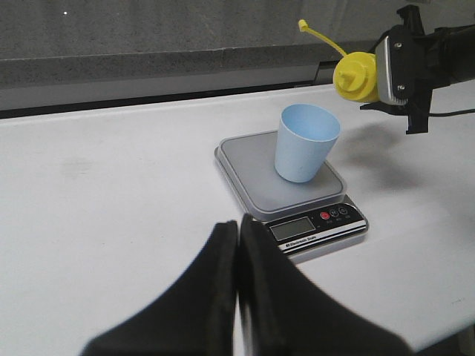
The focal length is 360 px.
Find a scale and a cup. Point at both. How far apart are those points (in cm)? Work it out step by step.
Scale: at (312, 219), depth: about 45.7 cm
Cup: at (309, 129), depth: about 47.9 cm
Gap in the image plane: about 11.5 cm
Depth gap = 47.9 - 45.7 = 2.2 cm
Distance = sqrt(gap in the image plane^2 + depth gap^2) = sqrt(11.5^2 + 2.2^2) = 11.7 cm
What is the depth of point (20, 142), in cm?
51.9
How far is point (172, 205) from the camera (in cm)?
47.2
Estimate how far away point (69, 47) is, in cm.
53.8
